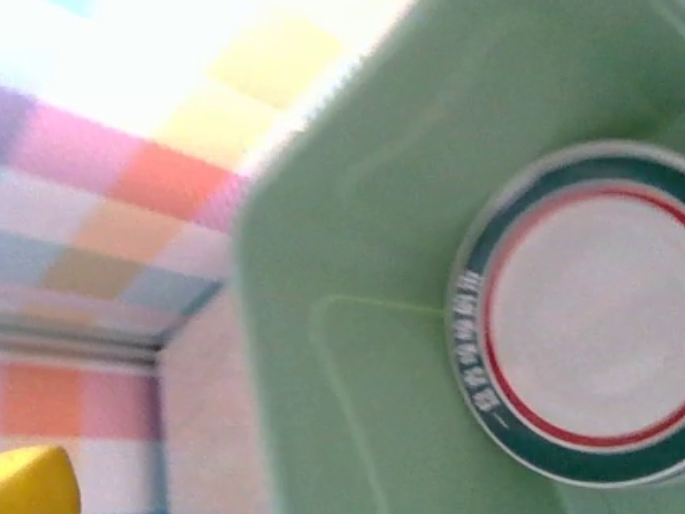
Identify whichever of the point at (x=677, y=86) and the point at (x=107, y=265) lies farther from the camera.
The point at (x=107, y=265) is farther.
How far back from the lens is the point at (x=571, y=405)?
Approximately 34.7cm.
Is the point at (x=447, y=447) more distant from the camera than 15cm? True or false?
True.
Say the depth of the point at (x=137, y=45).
47.9cm, roughly.
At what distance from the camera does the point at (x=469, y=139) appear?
I'd estimate 34.7cm.
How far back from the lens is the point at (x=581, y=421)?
33.7cm from the camera.
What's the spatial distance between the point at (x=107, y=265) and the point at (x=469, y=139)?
About 48.6cm apart.
